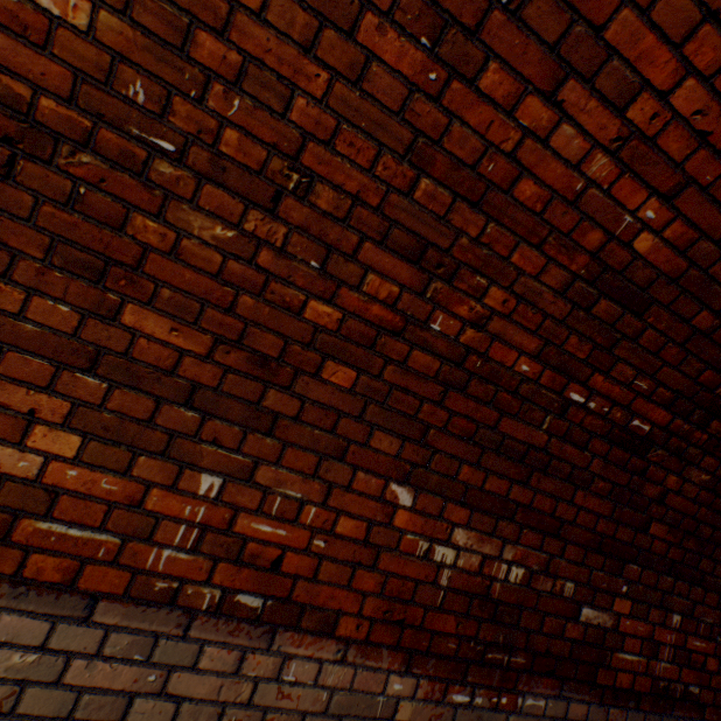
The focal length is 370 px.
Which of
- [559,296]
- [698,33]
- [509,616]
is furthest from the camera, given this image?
[509,616]

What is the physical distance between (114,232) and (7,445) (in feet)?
2.44

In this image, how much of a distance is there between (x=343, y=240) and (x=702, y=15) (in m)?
1.21

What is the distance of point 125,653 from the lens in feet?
4.11

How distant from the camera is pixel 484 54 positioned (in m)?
1.12

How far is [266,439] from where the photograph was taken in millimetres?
1428

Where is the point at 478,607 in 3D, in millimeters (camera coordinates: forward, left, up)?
(1750, -556, -1156)

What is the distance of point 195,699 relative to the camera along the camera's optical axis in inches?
51.8

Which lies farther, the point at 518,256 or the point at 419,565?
the point at 419,565

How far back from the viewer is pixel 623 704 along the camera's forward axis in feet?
6.73

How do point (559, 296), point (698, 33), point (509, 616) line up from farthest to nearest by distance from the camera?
point (509, 616)
point (559, 296)
point (698, 33)

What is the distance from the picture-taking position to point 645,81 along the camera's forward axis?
1.15 m

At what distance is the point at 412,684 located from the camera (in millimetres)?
1613

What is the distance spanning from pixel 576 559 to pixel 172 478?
2.01 metres

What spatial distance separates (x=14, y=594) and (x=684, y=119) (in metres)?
2.61

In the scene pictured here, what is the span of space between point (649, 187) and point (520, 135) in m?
0.54

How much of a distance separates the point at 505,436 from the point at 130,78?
191 centimetres

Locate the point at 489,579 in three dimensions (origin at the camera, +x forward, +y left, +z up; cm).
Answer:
(178, -61, -104)

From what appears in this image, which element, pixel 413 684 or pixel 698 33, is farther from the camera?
pixel 413 684

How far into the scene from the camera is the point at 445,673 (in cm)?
167

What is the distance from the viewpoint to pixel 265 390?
4.64 ft

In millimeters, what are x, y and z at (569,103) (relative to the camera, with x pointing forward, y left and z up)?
(1194, -674, 828)

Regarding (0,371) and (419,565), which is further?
(419,565)
